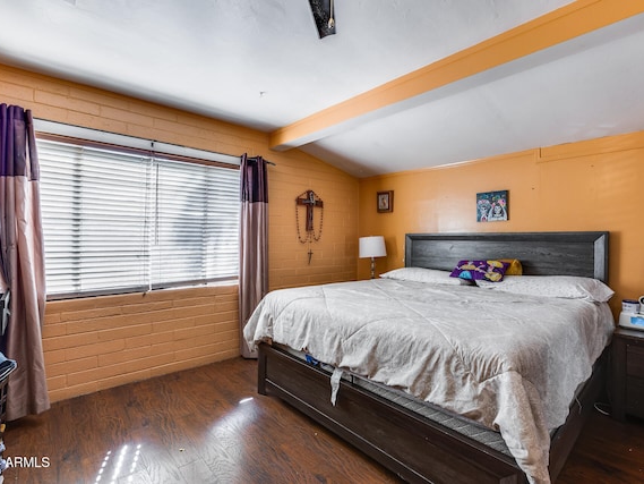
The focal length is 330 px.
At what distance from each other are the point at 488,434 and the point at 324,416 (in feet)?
3.52

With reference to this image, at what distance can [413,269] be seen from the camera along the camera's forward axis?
147 inches

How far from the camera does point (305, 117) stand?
328 centimetres

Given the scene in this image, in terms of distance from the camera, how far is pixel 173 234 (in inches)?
125

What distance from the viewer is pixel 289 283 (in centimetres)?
400

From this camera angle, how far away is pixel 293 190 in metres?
4.02

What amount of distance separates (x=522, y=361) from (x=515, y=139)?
7.99ft

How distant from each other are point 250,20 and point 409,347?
195 cm

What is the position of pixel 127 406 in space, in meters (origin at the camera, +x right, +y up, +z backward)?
(-1.46, -1.23, -2.54)

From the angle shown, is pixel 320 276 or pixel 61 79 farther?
pixel 320 276

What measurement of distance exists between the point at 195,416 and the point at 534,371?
2.17m

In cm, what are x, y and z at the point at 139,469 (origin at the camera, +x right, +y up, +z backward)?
(-99, -124, -185)

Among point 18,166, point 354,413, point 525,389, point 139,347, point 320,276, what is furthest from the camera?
point 320,276

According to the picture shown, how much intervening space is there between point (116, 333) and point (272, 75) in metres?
2.46

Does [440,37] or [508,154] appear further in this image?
[508,154]

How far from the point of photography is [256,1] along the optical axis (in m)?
1.73

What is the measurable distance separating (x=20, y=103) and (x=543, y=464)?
3706 millimetres

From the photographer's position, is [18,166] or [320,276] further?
[320,276]

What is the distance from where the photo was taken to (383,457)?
1776 millimetres

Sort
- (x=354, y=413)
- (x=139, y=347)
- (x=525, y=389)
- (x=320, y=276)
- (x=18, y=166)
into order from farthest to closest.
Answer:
(x=320, y=276) → (x=139, y=347) → (x=18, y=166) → (x=354, y=413) → (x=525, y=389)

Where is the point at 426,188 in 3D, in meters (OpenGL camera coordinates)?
(1.28, 0.65, -4.04)

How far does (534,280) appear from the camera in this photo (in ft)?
8.97

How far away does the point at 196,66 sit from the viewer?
93.8 inches
